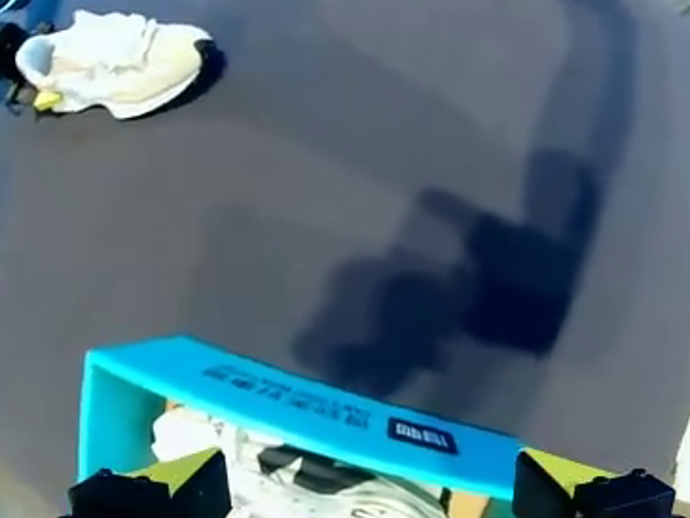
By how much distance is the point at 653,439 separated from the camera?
0.32 meters

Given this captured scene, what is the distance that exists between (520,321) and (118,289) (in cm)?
43.3

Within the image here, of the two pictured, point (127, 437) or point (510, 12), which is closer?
point (127, 437)

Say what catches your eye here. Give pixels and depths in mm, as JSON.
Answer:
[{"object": "shoe", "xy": [114, 65], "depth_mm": 353}]

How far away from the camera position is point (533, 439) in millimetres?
340

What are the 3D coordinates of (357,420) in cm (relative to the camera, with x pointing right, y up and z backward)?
(0.9, -12.4, -29.3)

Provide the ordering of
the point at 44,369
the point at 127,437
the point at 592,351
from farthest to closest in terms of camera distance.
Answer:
the point at 44,369 → the point at 592,351 → the point at 127,437

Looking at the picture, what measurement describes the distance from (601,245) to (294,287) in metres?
0.32

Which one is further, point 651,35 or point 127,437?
point 651,35

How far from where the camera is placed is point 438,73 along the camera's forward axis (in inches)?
15.44

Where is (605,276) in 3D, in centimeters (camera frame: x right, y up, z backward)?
(26.7, -1.1, -35.0)

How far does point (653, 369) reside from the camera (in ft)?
1.09

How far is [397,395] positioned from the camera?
14.23 inches

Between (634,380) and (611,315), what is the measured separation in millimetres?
79

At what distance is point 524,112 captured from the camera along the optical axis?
37.9cm

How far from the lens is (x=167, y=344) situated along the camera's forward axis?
1.148 ft

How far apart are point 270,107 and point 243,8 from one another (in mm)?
166

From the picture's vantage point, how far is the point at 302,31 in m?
0.41
